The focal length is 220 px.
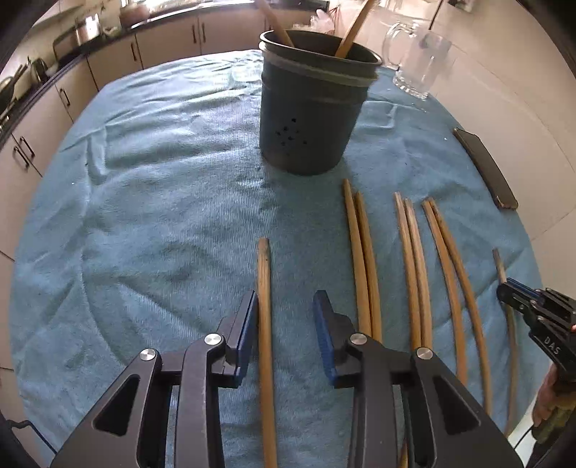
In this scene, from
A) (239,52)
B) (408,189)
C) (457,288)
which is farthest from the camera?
(239,52)

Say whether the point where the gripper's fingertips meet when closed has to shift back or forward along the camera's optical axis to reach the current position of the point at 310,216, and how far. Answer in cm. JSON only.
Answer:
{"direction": "forward", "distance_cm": 2.9}

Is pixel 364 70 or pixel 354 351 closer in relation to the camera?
pixel 354 351

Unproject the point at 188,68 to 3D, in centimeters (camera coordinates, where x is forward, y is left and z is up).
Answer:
(27.0, 17.1, 29.9)

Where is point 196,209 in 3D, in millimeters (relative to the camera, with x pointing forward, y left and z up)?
(152, 66, 22)

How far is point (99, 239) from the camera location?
5.14 inches

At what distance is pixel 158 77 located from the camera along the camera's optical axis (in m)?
0.26

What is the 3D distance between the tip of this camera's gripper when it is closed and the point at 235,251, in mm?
44

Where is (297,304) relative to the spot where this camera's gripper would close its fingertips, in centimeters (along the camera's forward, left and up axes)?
(0.1, -0.7, -0.5)

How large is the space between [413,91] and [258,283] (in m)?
0.45

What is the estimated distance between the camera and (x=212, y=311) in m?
0.12

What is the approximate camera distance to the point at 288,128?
137 millimetres

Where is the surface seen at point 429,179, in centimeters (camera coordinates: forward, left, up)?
(19.8, -15.6, 6.6)

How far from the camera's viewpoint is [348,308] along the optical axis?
133 millimetres

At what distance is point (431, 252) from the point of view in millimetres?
159

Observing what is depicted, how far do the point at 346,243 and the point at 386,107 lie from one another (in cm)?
24.2

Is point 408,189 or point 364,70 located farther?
point 408,189

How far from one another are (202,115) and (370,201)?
0.639 feet

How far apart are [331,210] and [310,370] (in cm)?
11.3

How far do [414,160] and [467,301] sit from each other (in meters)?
0.16

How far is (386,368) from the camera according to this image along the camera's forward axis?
5.9cm

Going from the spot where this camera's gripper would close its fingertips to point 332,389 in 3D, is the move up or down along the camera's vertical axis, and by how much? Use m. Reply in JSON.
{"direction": "down", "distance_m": 0.056}

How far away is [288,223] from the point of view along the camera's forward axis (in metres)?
0.15

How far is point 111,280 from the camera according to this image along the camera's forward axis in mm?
120

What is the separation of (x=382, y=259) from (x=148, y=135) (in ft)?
0.83

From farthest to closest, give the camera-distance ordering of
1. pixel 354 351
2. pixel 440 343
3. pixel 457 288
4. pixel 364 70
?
pixel 457 288 > pixel 440 343 > pixel 364 70 > pixel 354 351

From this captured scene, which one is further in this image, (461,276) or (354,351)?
(461,276)
